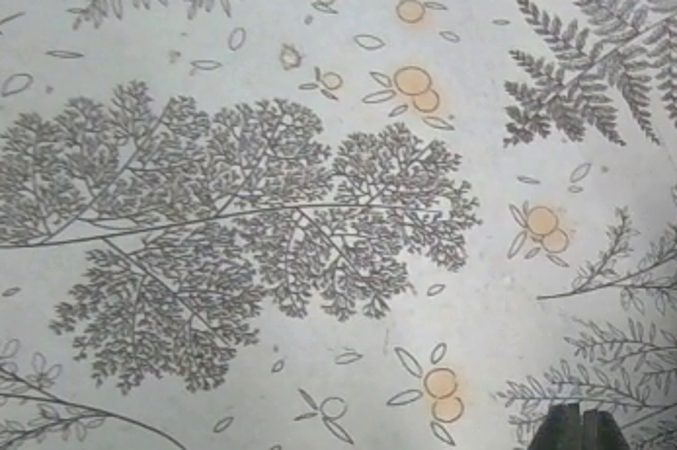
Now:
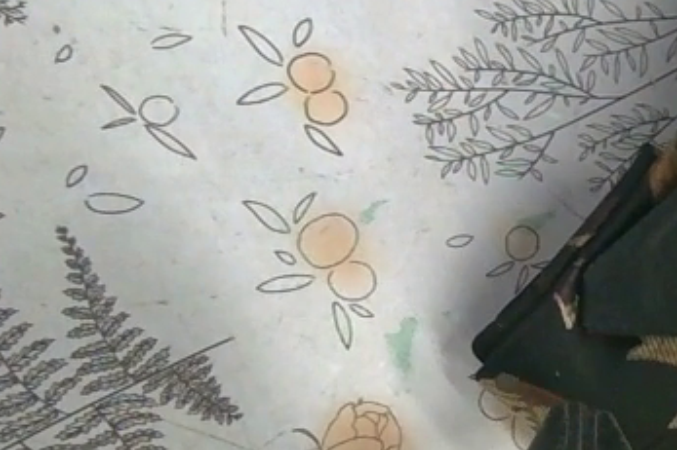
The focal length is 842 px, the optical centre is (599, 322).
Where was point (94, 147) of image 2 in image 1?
[287, 432]
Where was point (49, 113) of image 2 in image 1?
[262, 408]
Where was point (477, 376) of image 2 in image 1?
out of view
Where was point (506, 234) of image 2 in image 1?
out of view
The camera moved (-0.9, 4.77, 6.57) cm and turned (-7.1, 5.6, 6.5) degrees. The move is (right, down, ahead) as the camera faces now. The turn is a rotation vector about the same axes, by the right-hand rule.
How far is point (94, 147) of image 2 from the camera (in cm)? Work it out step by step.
Match in image 1: (287, 432)
Lens distortion: small
Corrected for the turn = (287, 432) rotated by (7.1, -5.6, -6.5) degrees = (203, 370)
Shift in y = 370 - 147 = 223 px
Pixels from centre = 370 - 322 = 48 px
Depth = (focal length * move down - pixels from centre * move ahead) / shift = (842 * 4.77 - 48 * 6.57) / 223 = (4016.34 - 315.36) / 223 = 3700.98 / 223 = 16.6 cm
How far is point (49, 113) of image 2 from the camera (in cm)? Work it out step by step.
Match in image 1: (262, 408)
Lens distortion: too large to triangulate
Depth: about 16.1 cm
